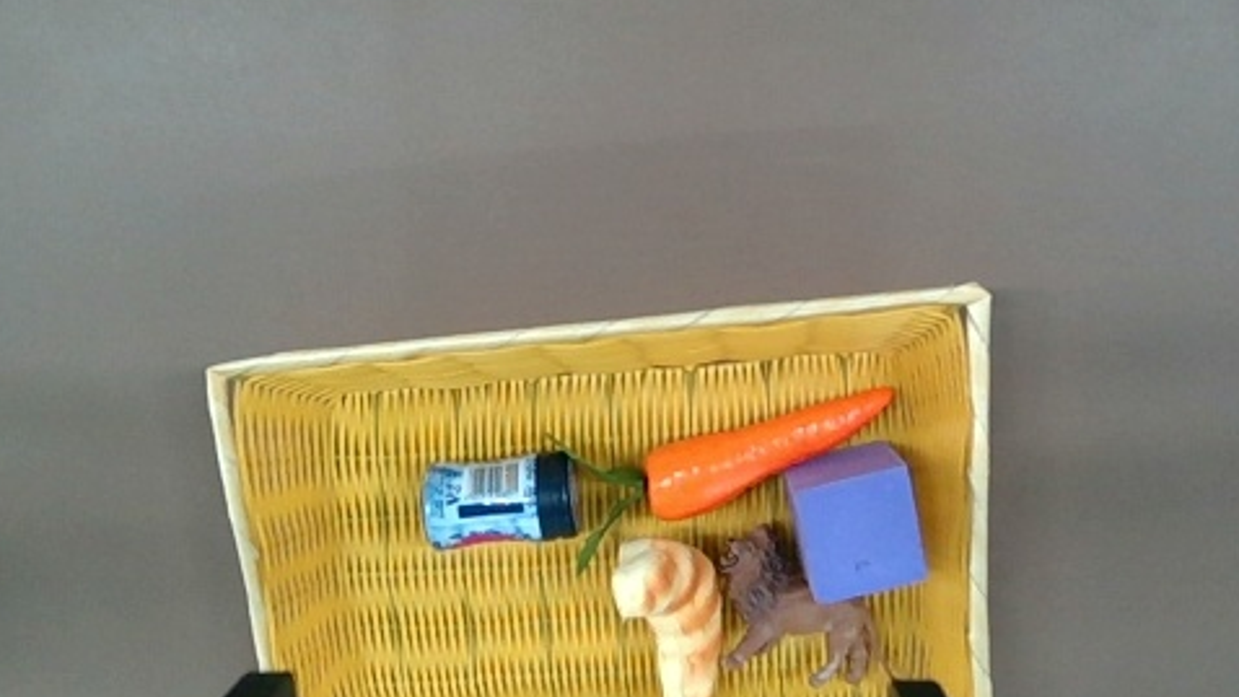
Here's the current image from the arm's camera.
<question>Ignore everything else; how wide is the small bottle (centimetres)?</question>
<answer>4.0</answer>
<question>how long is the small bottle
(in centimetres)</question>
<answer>8.1</answer>
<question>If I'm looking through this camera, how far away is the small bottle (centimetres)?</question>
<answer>52.1</answer>
